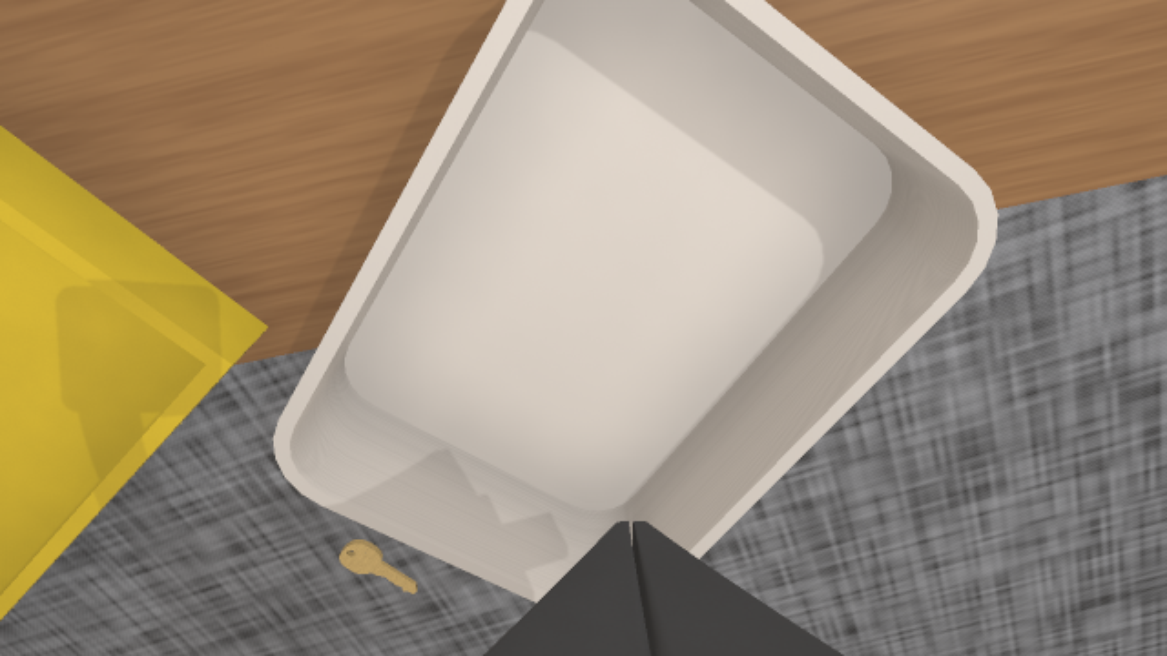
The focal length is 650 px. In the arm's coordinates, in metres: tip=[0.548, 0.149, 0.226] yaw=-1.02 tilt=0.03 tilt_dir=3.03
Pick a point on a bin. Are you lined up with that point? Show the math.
Bin: pixel (628, 287)
Spot straight below the gripper: (607, 294)
Error right in the picture ≈ 0.007 m
Error up in the picture ≈ 0.002 m
Picture right, in the arm's axes = (cos(yaw), sin(yaw)) = (cos(-1.02), sin(-1.02)) = (0.523, -0.852)
Picture up, in the arm's axes = (-sin(yaw), cos(yaw)) = (0.852, 0.523)
Move = error right × picture right + error up × picture up = 0.007 × (0.523, -0.852) + 0.002 × (0.852, 0.523) = (0.005, -0.005) m
Goal = tip + move = (0.548, 0.149) + (0.005, -0.005) = (0.553, 0.144) m
Distance to move = √(0.005² + (-0.005)²) = 0.007 m
Lined up (within 0.02 m)? 0.007 < 0.02, so yes
